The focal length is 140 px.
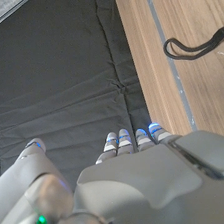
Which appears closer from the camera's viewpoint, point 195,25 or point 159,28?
point 195,25

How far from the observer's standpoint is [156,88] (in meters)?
0.386

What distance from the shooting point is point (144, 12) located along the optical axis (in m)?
0.339

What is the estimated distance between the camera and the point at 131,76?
2.119 ft

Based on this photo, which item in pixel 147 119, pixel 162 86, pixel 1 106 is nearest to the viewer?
pixel 162 86

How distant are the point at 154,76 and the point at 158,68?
0.036 metres

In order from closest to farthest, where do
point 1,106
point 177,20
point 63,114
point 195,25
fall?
1. point 195,25
2. point 177,20
3. point 63,114
4. point 1,106

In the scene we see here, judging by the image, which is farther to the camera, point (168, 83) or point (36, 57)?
point (36, 57)

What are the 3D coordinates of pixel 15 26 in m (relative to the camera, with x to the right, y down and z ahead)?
(-0.657, -0.539, 0.858)

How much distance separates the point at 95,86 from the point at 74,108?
5.63 inches

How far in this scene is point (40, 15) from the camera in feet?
2.694

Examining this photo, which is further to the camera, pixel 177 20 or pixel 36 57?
pixel 36 57

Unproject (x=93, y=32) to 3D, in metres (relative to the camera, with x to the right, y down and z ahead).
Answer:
(-0.101, -0.372, 0.718)

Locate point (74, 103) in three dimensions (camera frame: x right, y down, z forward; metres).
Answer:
(-0.193, -0.042, 0.682)

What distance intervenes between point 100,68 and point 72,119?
10.64 inches

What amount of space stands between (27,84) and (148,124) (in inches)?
27.25

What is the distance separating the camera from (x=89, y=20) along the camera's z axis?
73.5cm

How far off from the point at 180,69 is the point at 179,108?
69mm

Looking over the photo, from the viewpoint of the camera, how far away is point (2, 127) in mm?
717

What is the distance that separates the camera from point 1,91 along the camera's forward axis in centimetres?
77.1

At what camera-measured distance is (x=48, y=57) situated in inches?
29.79

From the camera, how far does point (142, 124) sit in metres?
0.610

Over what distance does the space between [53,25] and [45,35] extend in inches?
2.80
